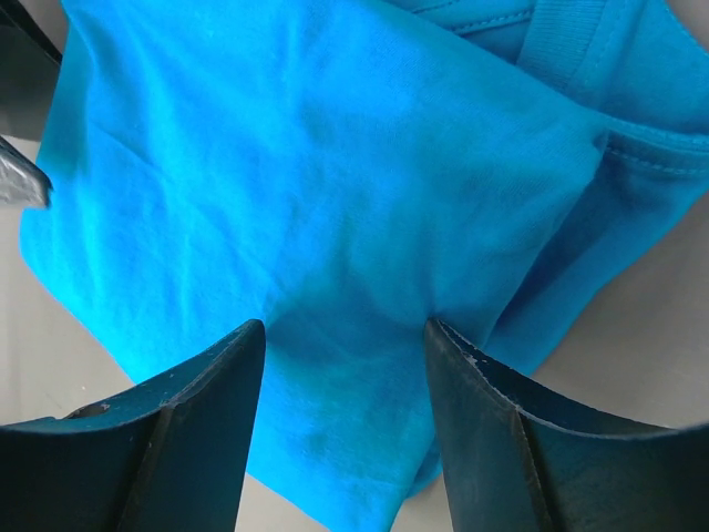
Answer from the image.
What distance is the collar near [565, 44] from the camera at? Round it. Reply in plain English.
It's 12 centimeters away.
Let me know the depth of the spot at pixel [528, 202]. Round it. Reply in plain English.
Its depth is about 12 centimeters.
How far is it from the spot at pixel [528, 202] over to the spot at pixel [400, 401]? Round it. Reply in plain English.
Straight line: 8 centimeters.
